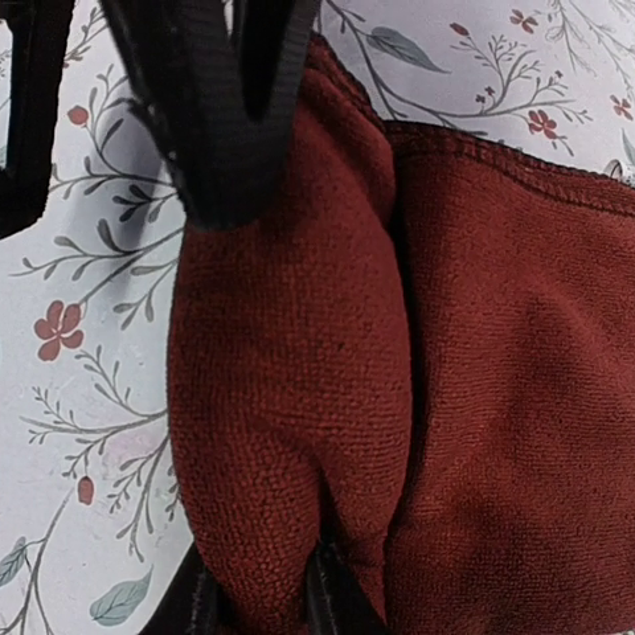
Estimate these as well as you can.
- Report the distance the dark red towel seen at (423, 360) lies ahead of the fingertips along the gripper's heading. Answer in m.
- 0.022 metres.
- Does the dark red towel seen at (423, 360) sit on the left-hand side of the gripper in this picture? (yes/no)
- No.
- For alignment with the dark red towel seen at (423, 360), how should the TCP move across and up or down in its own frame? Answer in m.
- Right by 0.037 metres, up by 0.036 metres.
